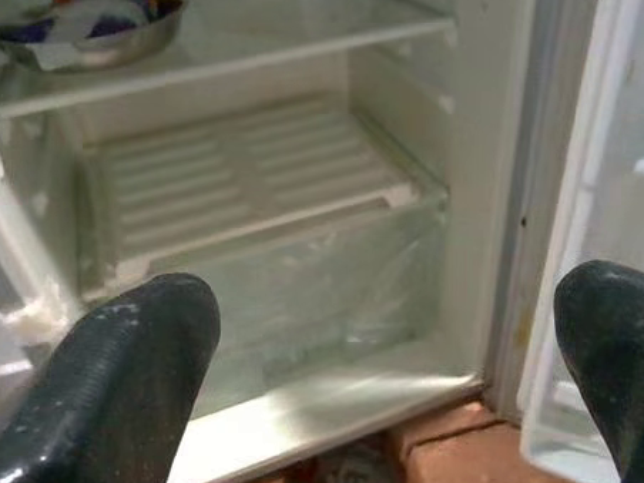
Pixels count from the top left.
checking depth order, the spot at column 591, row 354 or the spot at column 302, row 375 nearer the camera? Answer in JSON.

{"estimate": "spot at column 591, row 354"}

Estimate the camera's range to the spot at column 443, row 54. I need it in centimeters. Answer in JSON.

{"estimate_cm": 56}

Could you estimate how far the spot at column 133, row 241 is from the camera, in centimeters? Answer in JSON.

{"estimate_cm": 56}

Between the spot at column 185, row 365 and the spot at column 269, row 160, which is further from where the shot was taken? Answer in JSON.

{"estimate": "spot at column 269, row 160"}

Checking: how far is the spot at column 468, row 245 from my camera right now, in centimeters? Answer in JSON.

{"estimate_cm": 62}

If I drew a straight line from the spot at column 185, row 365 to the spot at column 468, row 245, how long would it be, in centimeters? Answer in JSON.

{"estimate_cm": 56}

